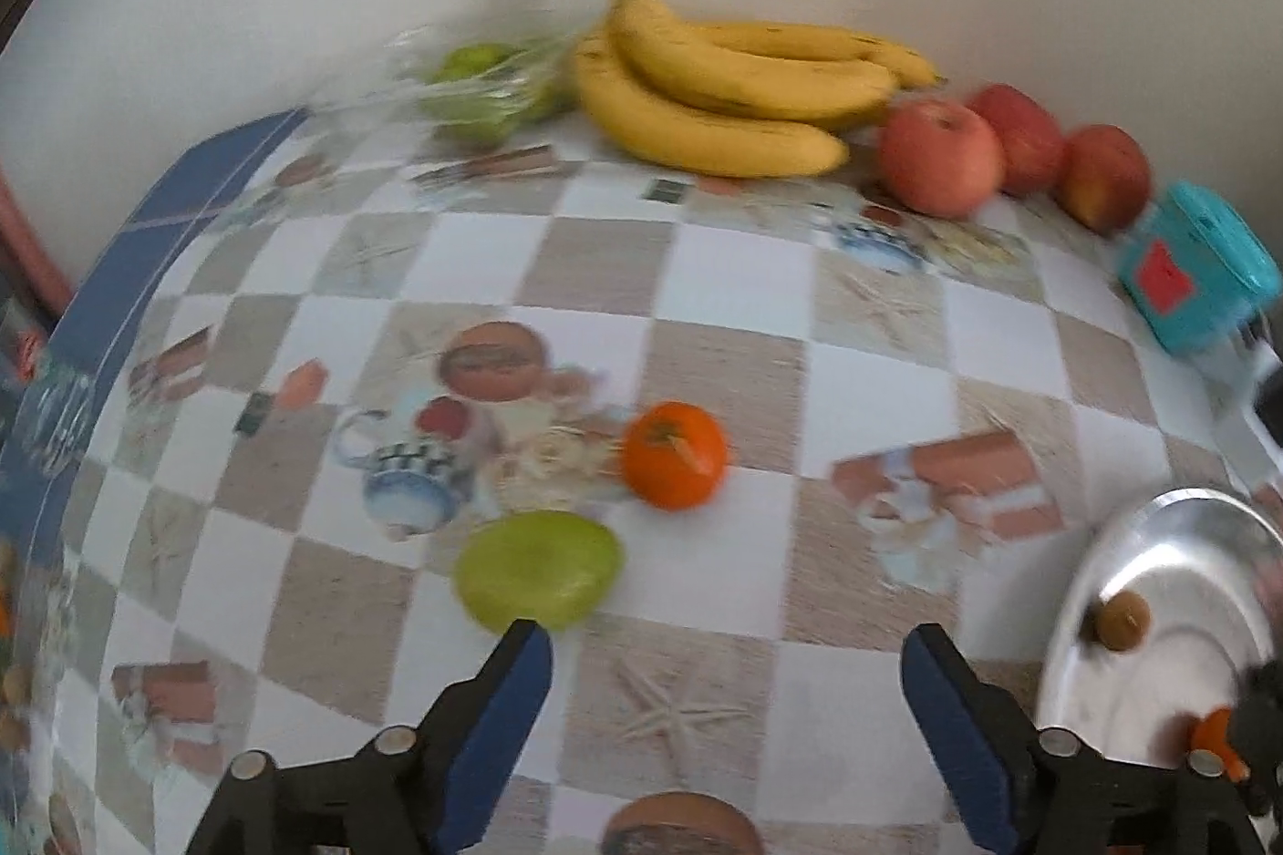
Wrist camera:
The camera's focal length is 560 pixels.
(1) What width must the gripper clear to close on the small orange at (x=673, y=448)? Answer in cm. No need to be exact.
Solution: 4 centimeters
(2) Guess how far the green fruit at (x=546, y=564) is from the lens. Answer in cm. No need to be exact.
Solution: 16 centimeters
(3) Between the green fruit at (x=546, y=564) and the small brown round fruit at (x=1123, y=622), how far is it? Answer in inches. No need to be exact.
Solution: 8 inches
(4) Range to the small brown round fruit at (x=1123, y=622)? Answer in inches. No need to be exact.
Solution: 7 inches
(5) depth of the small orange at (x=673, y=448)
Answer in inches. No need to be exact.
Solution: 7 inches
